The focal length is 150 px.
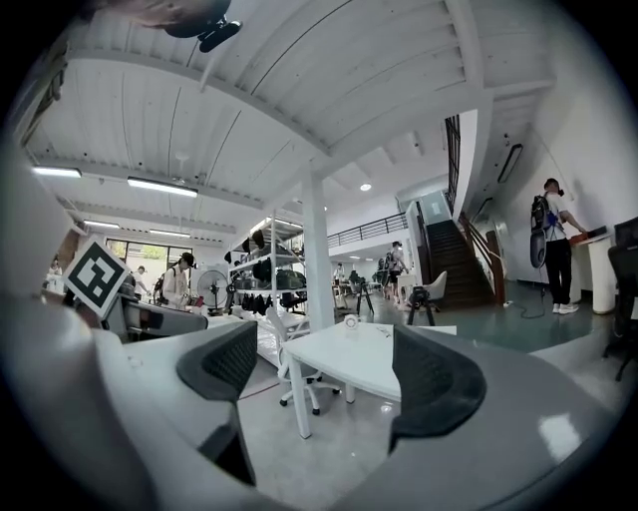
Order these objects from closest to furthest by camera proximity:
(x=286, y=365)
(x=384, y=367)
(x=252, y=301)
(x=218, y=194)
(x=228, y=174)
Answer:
(x=384, y=367)
(x=286, y=365)
(x=252, y=301)
(x=228, y=174)
(x=218, y=194)

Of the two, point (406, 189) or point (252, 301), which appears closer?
point (252, 301)

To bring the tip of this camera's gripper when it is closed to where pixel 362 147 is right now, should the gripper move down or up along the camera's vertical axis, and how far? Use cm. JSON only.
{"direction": "up", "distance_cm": 130.0}

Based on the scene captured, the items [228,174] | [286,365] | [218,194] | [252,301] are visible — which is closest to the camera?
[286,365]

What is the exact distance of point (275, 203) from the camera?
8.819 feet

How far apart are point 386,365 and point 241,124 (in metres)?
2.37

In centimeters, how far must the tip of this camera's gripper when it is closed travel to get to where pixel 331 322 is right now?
184.1

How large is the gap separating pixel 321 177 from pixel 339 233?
5.34 m

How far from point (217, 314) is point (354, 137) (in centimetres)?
307.8

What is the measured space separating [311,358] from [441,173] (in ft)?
23.85

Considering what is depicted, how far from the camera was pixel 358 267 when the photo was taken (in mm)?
6815

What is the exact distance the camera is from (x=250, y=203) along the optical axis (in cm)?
281.9

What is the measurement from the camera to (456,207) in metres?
3.61

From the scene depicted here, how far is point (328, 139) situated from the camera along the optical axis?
168.7 centimetres

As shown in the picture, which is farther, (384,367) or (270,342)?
(270,342)

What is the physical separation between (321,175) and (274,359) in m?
2.56

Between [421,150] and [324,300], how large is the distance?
6841 millimetres

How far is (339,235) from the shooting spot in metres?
7.48

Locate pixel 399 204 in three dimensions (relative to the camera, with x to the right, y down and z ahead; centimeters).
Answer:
(335.7, -209.2, 601.5)

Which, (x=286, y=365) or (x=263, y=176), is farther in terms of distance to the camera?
(x=263, y=176)

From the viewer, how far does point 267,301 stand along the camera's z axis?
1535 mm

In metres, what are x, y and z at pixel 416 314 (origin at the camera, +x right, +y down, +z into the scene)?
(1.773, 1.196, 2.460)

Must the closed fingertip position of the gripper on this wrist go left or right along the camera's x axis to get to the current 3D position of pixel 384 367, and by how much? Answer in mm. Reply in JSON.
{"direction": "right", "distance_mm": 230}

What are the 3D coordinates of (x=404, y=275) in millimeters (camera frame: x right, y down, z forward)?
(1709, 506, 2904)

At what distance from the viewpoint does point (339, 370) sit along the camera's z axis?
46.2cm

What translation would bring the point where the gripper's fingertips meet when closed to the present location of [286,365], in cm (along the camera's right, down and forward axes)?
(-25.5, 77.7, 81.9)

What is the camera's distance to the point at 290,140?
165.2 centimetres
